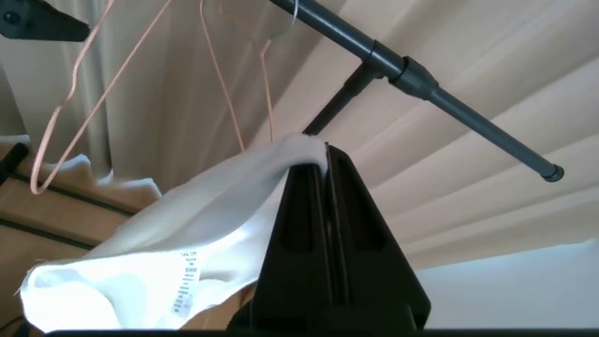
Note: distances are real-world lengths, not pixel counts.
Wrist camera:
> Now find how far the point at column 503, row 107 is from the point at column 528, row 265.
The 3D distance between the point at column 528, row 265 and the point at column 503, row 107 comes to 71.7 cm.
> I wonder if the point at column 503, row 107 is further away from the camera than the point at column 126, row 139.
no
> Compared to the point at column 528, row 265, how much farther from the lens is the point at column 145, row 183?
The depth offset of the point at column 145, row 183 relative to the point at column 528, row 265 is 30.0 cm.
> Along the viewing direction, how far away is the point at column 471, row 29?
The range from the camera to the point at column 471, row 29 is 46.6 cm.
